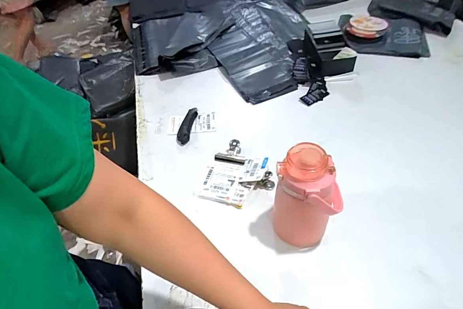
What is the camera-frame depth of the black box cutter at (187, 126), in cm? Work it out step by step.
Opposite edges: (193, 108), (180, 145)
Physical span across the line of sight ≈ 10.8 cm
Span in the image = √((193 - 180)² + (145 - 108)²) = 39 px
Focal length ≈ 300 px
Depth = focal length × physical span / span in the image = 300 × 10.8 / 39 = 83.1 cm
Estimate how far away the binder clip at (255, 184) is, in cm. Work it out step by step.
Opposite edges: (241, 185), (272, 173)
Physical span across the line of sight ≈ 7.4 cm
Span in the image = √((272 - 241)² + (185 - 173)²) = 33 px
Depth = focal length × physical span / span in the image = 300 × 7.4 / 33 = 67.3 cm
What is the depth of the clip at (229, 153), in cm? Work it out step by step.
Opposite edges: (214, 159), (246, 159)
Physical span across the line of sight ≈ 7.7 cm
Span in the image = 246 - 214 = 32 px
Depth = focal length × physical span / span in the image = 300 × 7.7 / 32 = 72.2 cm
